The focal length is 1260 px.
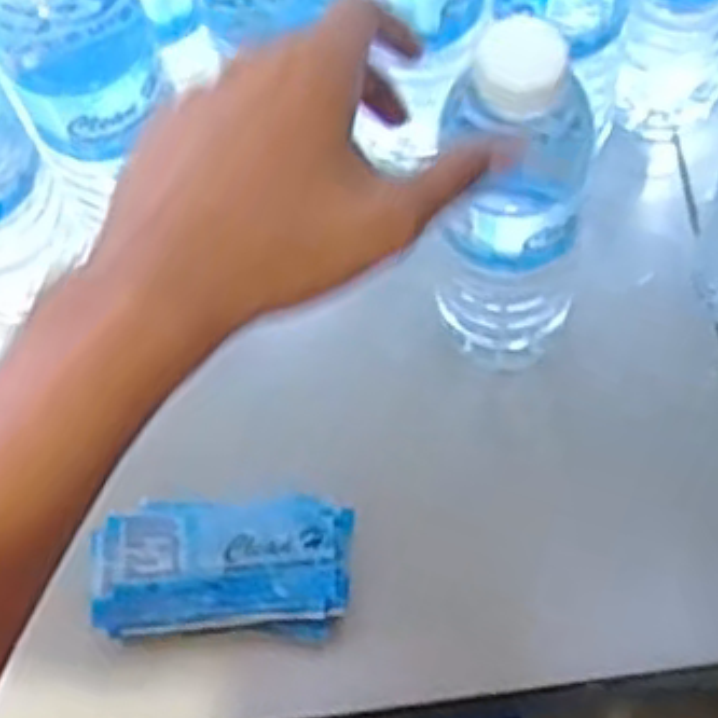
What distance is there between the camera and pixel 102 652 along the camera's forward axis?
1.821 ft

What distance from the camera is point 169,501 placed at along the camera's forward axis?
1.911 feet

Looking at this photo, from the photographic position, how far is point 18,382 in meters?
0.349

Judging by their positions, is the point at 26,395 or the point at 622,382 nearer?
the point at 26,395

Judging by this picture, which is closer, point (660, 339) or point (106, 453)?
point (106, 453)

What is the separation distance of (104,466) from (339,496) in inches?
9.47

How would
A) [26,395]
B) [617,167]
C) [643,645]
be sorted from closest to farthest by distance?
[26,395] → [643,645] → [617,167]

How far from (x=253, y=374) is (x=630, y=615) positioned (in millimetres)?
206

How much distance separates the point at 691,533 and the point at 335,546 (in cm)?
16.2

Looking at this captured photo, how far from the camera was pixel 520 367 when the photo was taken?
596 millimetres

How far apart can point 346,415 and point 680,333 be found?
16.4 cm

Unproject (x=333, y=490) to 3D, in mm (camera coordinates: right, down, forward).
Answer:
(-12, 61, 586)

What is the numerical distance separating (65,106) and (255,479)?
18.6 cm

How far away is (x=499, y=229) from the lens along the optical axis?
1.578 ft

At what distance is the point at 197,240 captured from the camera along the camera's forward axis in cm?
35.8

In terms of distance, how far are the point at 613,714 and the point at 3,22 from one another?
1.070 metres

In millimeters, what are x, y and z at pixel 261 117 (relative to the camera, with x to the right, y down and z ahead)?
(-28, -70, 377)

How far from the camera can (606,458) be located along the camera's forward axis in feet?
1.893

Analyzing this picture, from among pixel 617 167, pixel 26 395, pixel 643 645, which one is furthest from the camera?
pixel 617 167

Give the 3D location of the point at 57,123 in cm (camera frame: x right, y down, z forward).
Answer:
(-11.7, -9.1, 50.7)

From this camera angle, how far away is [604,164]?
618 millimetres

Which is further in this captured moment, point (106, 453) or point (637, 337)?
point (637, 337)

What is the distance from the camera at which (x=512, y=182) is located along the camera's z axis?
469 millimetres
